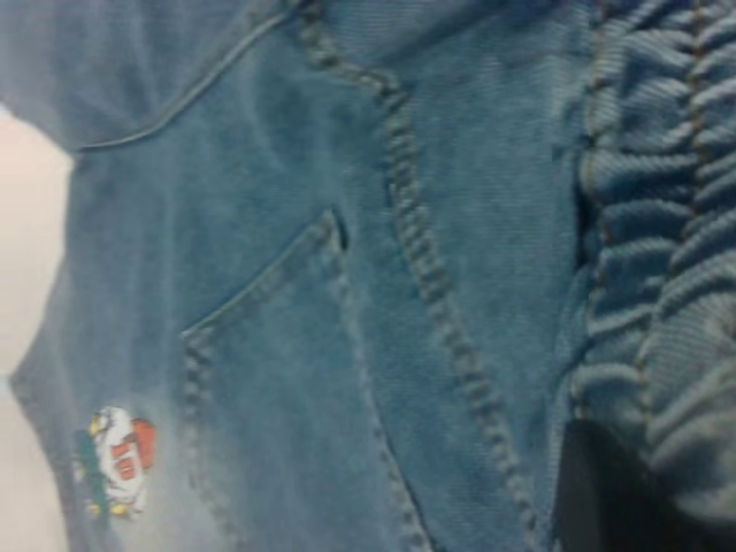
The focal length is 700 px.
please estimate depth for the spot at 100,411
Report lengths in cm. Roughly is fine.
Approx. 37 centimetres.

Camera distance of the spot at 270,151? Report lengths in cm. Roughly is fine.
Approx. 22 centimetres.

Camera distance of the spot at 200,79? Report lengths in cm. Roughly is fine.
Approx. 25 centimetres.

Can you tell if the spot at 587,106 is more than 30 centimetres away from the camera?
No.

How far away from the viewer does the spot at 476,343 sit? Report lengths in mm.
Approx. 175 millimetres.

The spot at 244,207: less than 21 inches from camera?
Yes.

